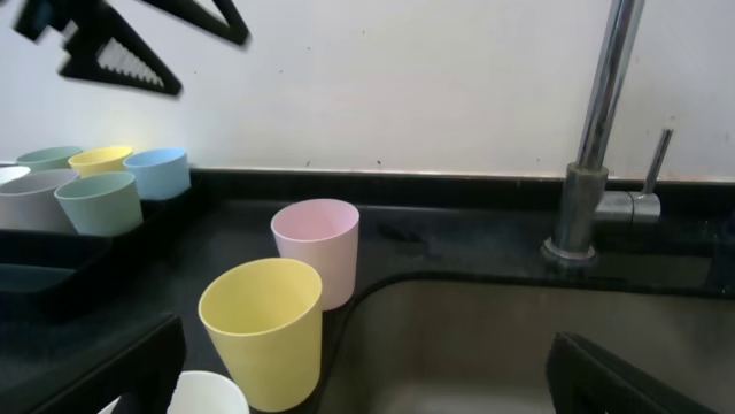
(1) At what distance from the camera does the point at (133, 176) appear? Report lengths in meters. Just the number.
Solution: 0.430
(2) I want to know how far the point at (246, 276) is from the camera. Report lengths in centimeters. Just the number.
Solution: 26.7
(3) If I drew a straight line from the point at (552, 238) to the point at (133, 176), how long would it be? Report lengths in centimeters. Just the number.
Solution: 47.8
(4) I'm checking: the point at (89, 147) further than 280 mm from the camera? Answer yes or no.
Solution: yes
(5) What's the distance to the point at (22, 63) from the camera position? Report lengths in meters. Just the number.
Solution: 0.533
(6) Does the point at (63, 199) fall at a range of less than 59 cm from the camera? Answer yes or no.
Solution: yes
